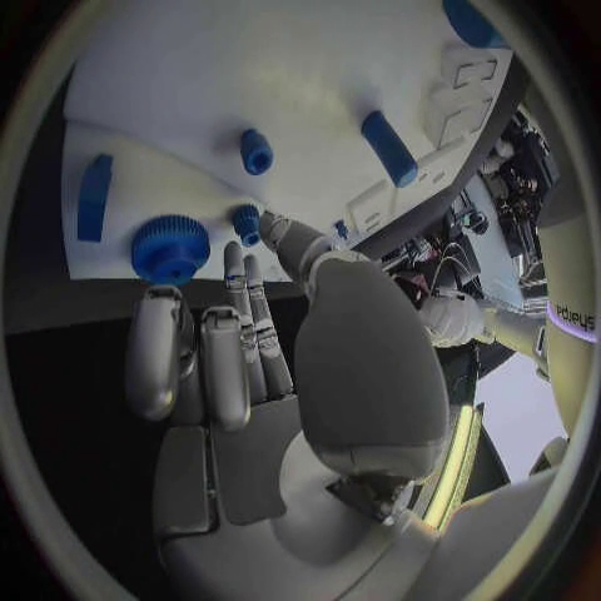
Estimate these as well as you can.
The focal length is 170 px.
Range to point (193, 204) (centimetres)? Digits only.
9.0

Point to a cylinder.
(388, 149)

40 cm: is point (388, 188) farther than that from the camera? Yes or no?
No.

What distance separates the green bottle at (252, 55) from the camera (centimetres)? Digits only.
Not in this picture.

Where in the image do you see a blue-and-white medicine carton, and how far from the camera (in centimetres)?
Not in frame.

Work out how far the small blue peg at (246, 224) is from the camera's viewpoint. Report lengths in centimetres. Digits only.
11.2

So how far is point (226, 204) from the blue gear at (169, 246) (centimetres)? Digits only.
4.5

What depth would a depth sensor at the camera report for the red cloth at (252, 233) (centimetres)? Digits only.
No red cloth visible.

